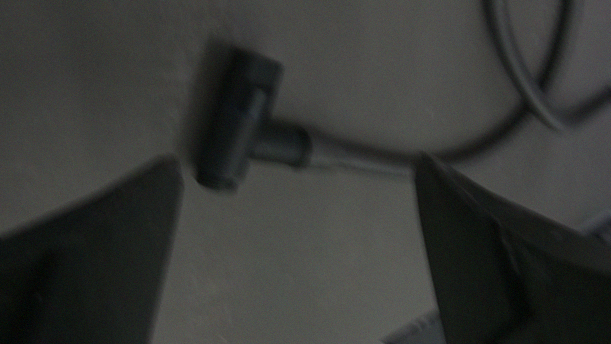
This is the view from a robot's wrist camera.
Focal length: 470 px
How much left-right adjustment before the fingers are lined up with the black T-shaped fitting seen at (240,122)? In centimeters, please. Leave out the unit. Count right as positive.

-2.4

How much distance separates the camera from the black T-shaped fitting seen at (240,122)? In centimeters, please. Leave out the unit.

20.6

